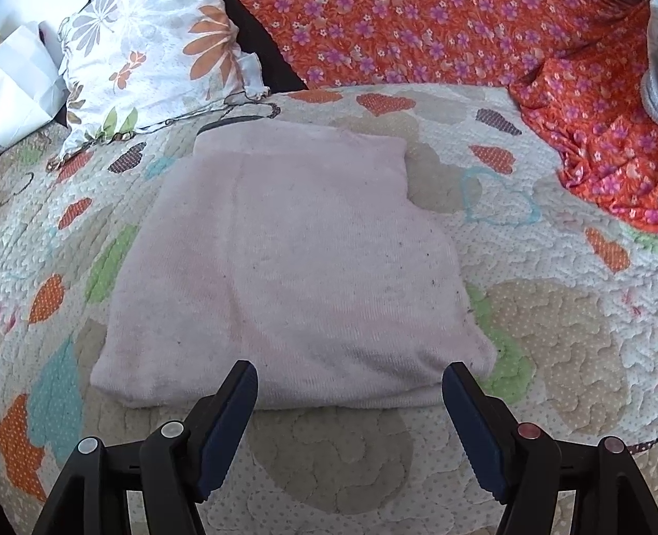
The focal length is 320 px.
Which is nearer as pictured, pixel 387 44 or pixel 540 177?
pixel 540 177

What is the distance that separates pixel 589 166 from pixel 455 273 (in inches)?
13.22

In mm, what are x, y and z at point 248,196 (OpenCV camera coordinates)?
(-57, -51, 218)

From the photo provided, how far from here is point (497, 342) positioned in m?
0.175

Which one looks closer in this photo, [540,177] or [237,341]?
[237,341]

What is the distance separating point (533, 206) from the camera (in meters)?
0.266

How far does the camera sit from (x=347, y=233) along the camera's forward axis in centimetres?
18.7

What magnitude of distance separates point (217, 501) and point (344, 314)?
0.117 metres

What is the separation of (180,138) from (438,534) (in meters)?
0.512

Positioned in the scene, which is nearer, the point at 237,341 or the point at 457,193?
the point at 237,341

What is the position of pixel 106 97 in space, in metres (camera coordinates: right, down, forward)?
(-0.405, -0.308, 0.410)

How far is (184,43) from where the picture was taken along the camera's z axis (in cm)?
38.3

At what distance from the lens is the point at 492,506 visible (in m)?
0.109

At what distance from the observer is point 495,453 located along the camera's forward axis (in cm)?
6.0

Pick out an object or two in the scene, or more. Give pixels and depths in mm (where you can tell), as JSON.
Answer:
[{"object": "pale pink garment", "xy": [283, 277], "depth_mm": 174}, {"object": "heart-patterned quilt", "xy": [552, 339], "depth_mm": 169}, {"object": "orange flowered cloth", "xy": [459, 12]}]

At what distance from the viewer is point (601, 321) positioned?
0.560 feet

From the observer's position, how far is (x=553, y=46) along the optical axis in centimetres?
37.2

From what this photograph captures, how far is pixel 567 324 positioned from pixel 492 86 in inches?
21.04
